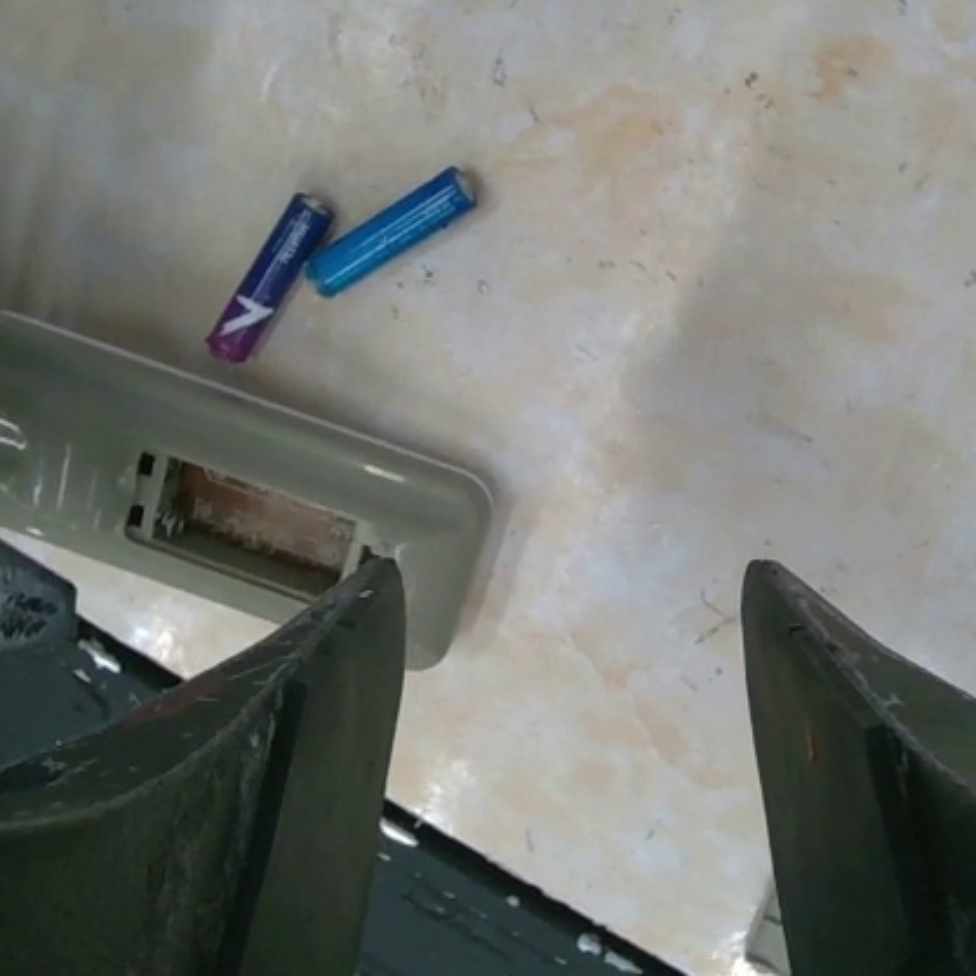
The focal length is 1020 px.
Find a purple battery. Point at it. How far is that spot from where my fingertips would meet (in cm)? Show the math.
Where the fingertips would meet: at (573, 580), depth ≈ 14.9 cm
Purple battery: at (297, 234), depth ≈ 22.8 cm
Forward = object depth - fingertip depth = 22.8 - 14.9 = 7.9 cm
Right of the fingertips ≈ -6.4 cm
Down from the fingertips ≈ -6.7 cm
Total distance = sqrt(forward^2 + right^2 + down^2) = sqrt(7.9^2 + (-6.4)^2 + (-6.7)^2) = 12.2 cm
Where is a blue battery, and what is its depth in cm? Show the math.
Location: (436, 203)
Edges: (313, 283), (470, 182)
Size in the image = sqrt((470 - 313)^2 + (283 - 182)^2) = 187 px
Physical size ≈ 4.3 cm
Distance = focal length * physical size / size in the image = 1020 * 4.3 / 187 = 23.5 cm
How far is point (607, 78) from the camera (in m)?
0.214
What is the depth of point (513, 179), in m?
0.223
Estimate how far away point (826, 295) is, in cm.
21.4
